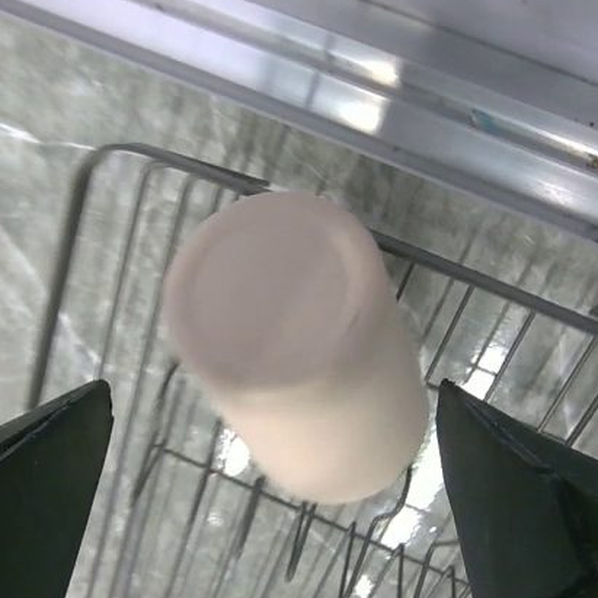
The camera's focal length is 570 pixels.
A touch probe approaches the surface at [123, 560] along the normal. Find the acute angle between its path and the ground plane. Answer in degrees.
Approx. 90°
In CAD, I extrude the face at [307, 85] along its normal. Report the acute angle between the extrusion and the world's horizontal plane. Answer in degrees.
Approx. 83°
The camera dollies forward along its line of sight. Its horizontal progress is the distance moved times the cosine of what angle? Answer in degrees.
Approx. 67°
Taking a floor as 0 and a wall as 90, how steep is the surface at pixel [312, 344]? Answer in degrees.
Approx. 31°
